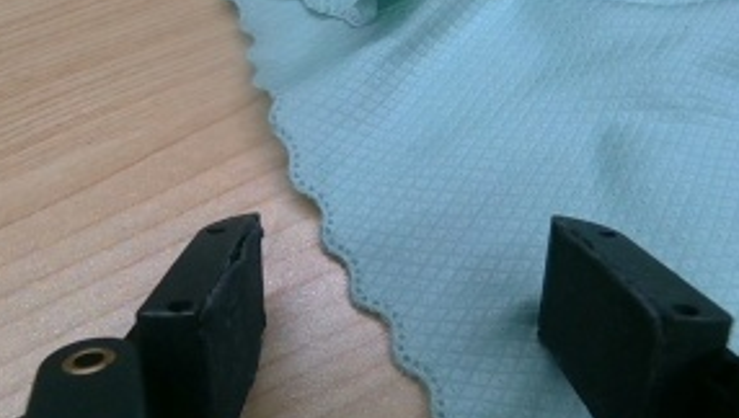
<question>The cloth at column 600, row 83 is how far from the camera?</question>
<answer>roughly 132 mm</answer>
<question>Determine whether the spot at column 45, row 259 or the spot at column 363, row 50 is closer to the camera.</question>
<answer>the spot at column 45, row 259</answer>
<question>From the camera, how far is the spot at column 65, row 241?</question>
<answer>roughly 115 mm</answer>
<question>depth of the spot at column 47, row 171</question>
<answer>roughly 124 mm</answer>
